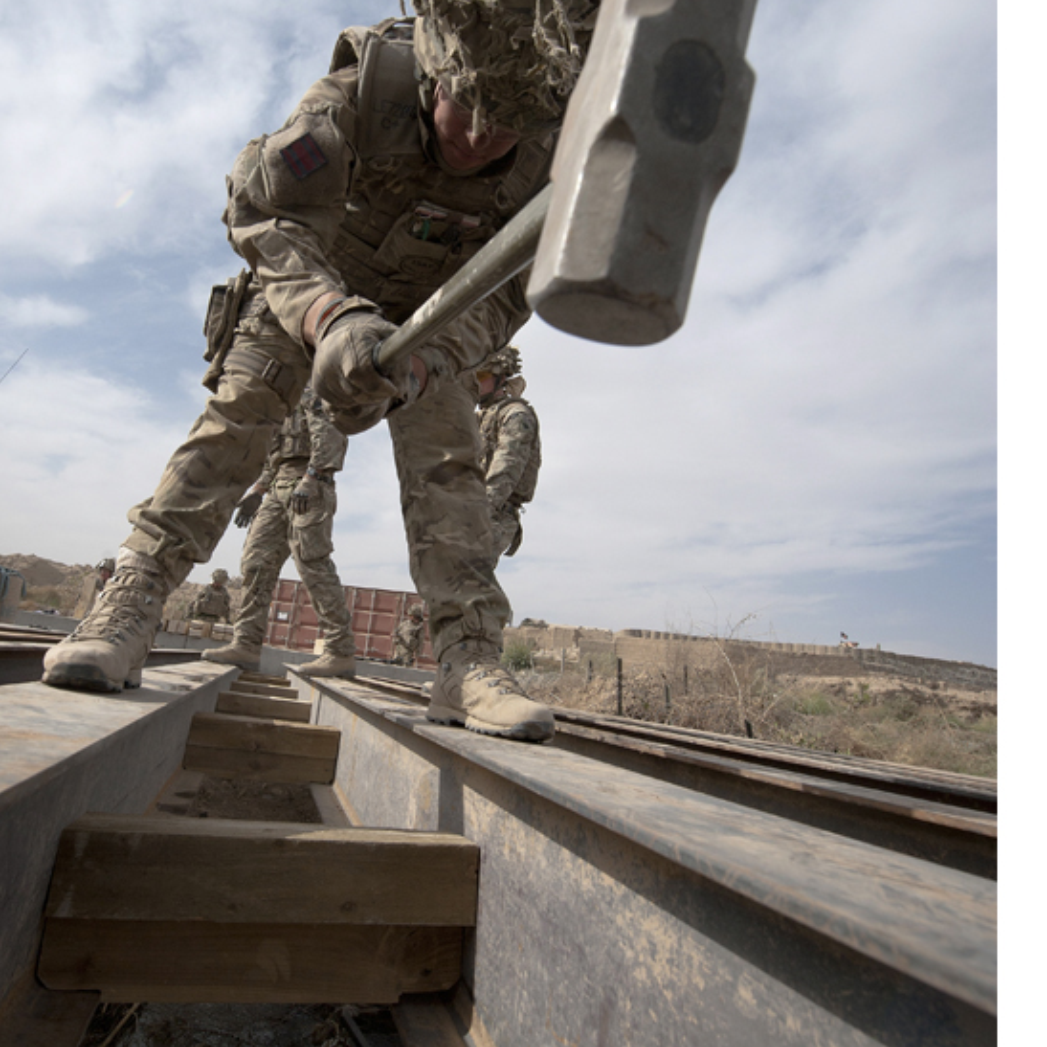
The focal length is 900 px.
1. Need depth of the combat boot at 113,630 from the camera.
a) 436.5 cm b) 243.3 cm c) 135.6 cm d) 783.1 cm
c
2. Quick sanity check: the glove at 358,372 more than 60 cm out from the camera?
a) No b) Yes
b
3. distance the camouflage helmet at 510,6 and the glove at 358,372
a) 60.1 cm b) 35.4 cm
a
